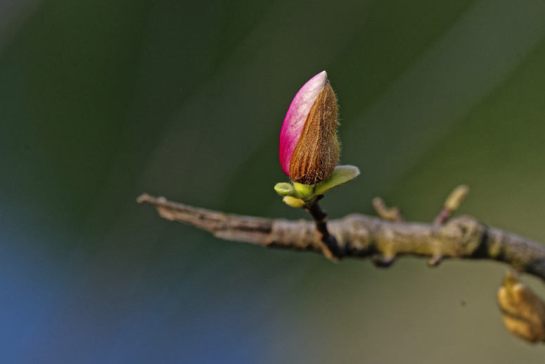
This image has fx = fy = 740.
How far is the furry bud scale at 310,133 from me, looking through this camera (inches)? Digits only.
8.0

the surface at 490,250 vs the surface at 328,143, which is further away
surface at 490,250

is the short side twig at 324,232 behind the surface at 356,223 depth-wise
No.

What's the distance to the surface at 313,169 from the camera position (inches)? Digits only.
8.2

What's the as-the-crow-flies distance from the surface at 313,169 to the furry bud scale at 310,133 (inches)? Digits only.
0.4

So how far is the surface at 490,250 from the short side twig at 324,232 (inches)? Digits only.
2.9

